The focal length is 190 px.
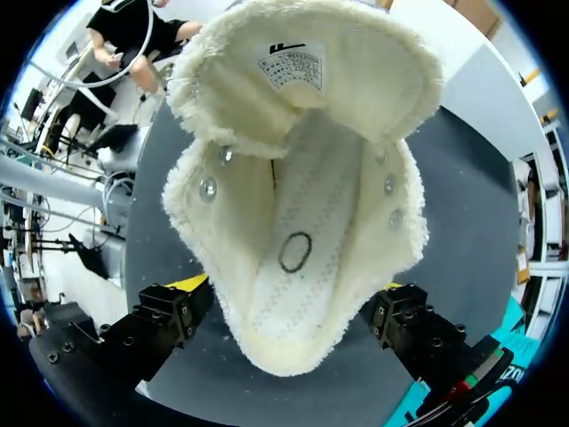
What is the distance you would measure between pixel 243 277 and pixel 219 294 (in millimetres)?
27

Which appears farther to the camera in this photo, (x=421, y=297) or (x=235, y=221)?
(x=235, y=221)

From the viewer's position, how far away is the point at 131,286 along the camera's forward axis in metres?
0.149

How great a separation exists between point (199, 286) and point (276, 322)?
7.6 cm

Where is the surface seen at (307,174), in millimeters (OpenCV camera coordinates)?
(19, -30, 152)

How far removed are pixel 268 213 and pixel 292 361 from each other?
0.116 metres

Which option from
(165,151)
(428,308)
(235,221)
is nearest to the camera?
(428,308)

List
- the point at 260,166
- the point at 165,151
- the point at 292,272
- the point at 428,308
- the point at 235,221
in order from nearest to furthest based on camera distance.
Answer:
1. the point at 428,308
2. the point at 235,221
3. the point at 260,166
4. the point at 292,272
5. the point at 165,151

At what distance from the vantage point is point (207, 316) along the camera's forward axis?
5.70 inches

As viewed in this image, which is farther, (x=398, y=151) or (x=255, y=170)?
(x=255, y=170)

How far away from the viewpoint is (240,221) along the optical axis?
0.101 meters

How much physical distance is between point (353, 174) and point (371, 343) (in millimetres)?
165

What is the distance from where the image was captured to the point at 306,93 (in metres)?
0.079

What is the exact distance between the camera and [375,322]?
0.240 ft

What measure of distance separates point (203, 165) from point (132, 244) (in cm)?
17.3

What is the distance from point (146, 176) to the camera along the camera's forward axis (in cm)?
16.4

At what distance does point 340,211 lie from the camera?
0.482 ft

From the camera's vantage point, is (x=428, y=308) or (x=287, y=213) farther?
(x=287, y=213)

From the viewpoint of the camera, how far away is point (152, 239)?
155 mm

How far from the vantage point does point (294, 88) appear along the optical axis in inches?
2.97

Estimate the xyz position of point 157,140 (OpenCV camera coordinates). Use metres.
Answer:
(-0.144, -0.080, 0.168)

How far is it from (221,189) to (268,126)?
0.124ft

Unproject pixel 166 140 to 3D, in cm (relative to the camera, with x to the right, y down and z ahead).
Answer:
(-13.0, -7.9, 16.8)
